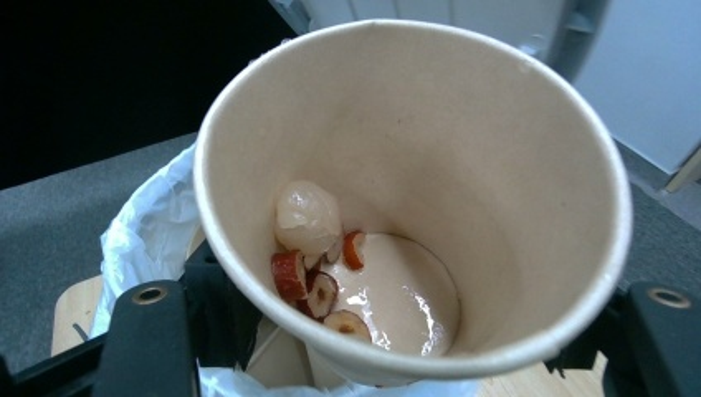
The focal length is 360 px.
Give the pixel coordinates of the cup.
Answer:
(414,205)

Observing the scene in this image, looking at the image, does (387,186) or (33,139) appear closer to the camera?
(387,186)

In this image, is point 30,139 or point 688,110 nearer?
point 688,110

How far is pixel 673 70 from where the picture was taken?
1134 millimetres

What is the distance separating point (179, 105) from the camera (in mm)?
1461

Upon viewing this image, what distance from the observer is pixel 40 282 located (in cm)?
118.1

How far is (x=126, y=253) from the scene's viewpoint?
188mm

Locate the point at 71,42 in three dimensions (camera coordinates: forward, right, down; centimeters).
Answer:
(116.0, -90.3, -51.2)

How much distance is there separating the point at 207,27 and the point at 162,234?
4.319 feet

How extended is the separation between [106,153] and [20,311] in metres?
0.652

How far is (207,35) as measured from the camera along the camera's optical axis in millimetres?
1323

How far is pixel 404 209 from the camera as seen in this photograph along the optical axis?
0.151 metres

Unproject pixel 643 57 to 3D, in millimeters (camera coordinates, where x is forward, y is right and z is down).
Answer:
(1191, 987, -476)

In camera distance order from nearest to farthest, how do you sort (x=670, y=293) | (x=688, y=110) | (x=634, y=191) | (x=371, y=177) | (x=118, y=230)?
(x=670, y=293) < (x=371, y=177) < (x=118, y=230) < (x=688, y=110) < (x=634, y=191)

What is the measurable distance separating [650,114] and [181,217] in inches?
61.58

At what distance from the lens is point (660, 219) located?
3.985 ft

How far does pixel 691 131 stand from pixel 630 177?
0.791 feet

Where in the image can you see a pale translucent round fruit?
(309, 217)

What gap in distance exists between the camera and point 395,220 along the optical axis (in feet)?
0.514
